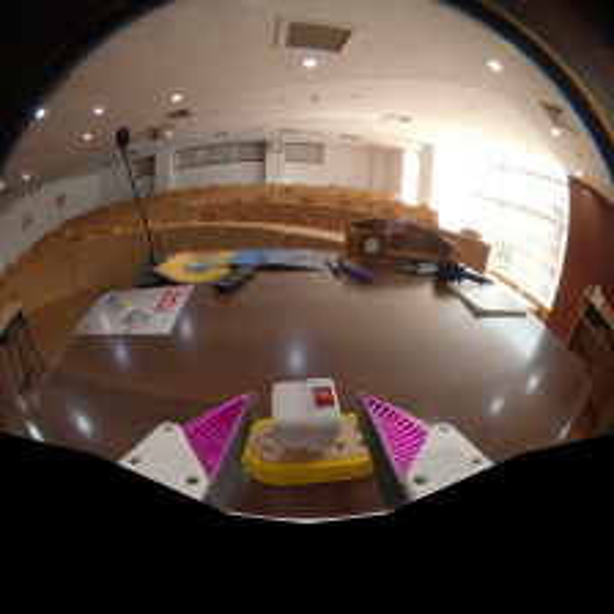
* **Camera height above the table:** 229 millimeters
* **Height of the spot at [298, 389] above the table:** 96 millimeters
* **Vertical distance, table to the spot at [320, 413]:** 98 millimeters
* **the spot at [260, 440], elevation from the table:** 37 millimeters
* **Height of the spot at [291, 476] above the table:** 22 millimeters
